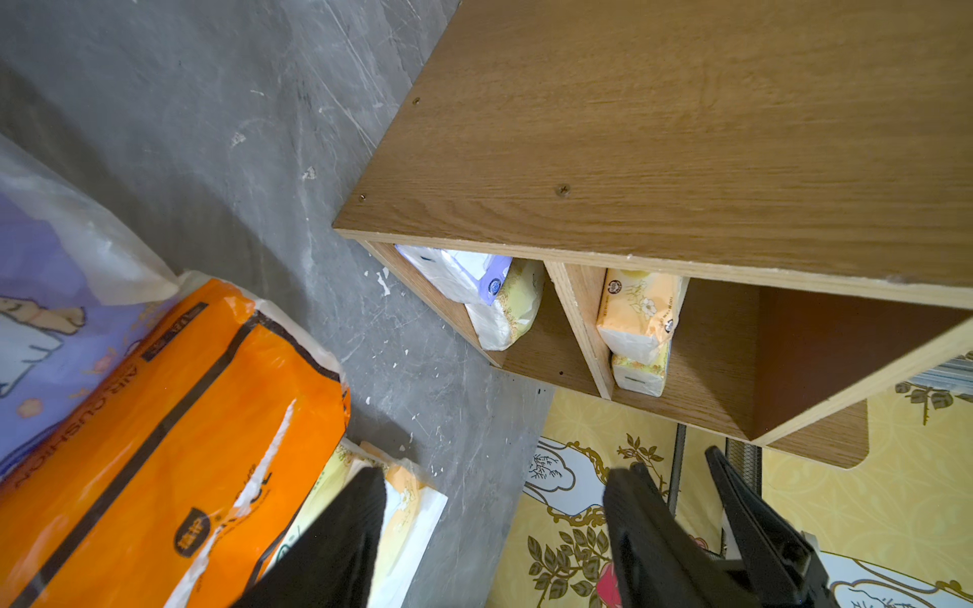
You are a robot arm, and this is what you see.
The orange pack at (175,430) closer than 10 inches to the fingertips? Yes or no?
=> yes
